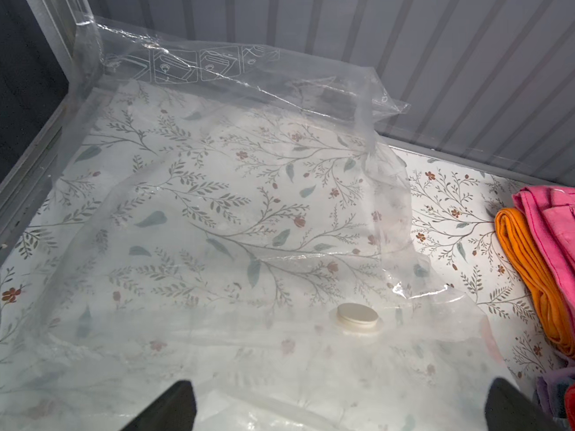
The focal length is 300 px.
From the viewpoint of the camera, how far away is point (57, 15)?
1.487ft

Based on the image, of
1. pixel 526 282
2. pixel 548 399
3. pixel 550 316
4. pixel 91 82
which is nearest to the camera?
pixel 548 399

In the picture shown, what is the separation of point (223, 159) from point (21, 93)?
250 millimetres

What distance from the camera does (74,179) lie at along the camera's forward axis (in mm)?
392

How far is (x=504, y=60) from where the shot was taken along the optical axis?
39.8 cm

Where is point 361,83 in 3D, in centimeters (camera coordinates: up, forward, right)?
(19.8, 46.9, 12.1)

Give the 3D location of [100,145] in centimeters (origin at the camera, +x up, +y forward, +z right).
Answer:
(8.0, 42.0, -22.7)

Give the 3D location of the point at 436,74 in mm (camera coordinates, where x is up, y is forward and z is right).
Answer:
(207, 436, 234)

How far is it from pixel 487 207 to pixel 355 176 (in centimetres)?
24.6

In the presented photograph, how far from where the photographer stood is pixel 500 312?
36.8 centimetres

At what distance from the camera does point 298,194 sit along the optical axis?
0.424 m

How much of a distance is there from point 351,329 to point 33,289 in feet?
1.051

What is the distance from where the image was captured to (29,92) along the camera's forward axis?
44.9 cm

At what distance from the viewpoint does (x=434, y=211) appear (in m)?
0.443

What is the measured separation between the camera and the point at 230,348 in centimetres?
31.6

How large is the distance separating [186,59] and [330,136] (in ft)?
0.804

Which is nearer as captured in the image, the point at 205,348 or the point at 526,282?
the point at 205,348

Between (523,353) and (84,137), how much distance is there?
62.8 centimetres

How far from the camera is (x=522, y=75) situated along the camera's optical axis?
0.407 meters

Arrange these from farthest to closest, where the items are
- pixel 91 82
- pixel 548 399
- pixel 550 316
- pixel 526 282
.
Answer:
1. pixel 91 82
2. pixel 526 282
3. pixel 550 316
4. pixel 548 399

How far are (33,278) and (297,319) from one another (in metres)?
0.260

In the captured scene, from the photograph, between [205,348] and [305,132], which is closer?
[205,348]

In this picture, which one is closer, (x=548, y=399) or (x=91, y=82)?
(x=548, y=399)
